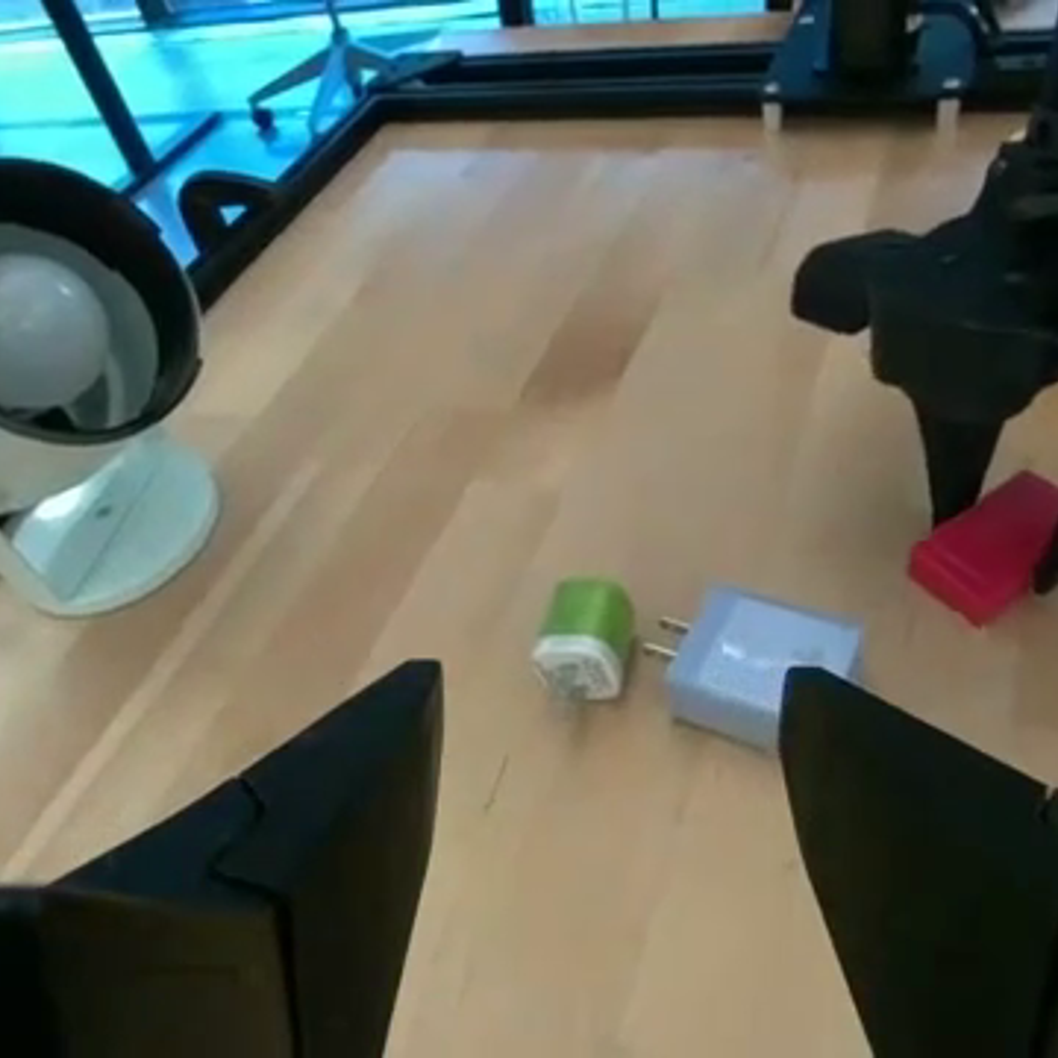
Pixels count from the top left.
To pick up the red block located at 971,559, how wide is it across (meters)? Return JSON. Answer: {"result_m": 0.032}
